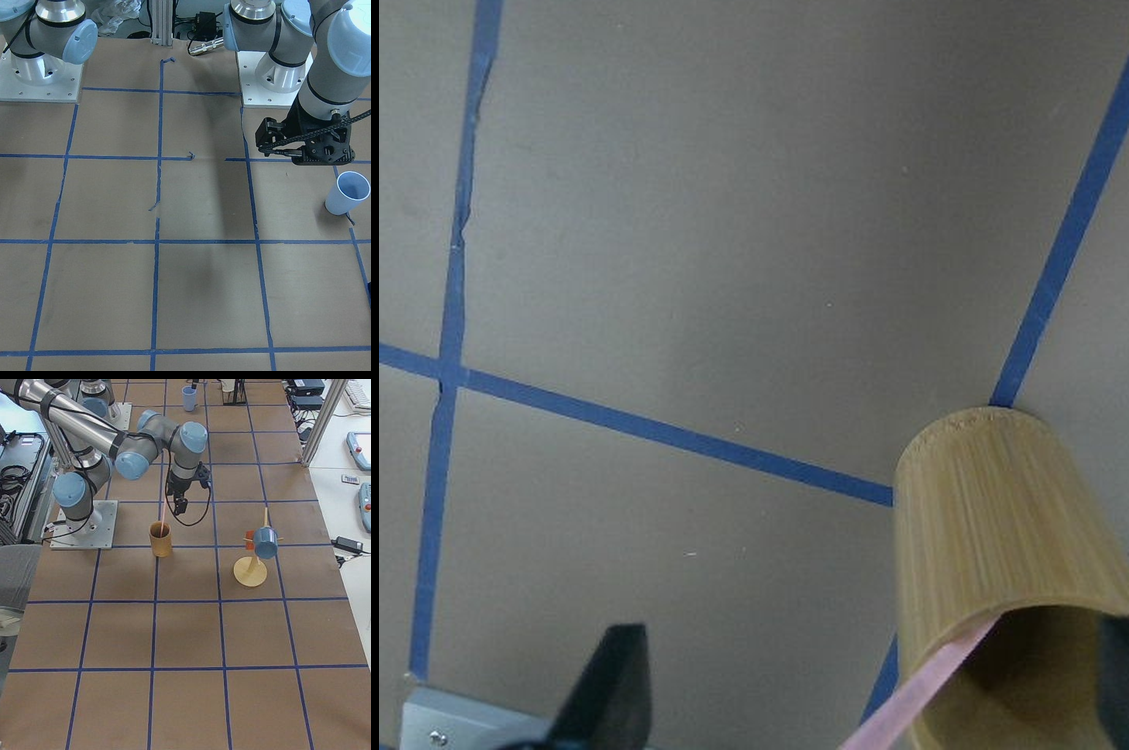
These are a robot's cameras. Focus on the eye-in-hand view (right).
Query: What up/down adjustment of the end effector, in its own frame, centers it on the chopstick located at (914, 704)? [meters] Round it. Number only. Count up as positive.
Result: -0.02
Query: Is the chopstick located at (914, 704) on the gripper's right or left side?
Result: right
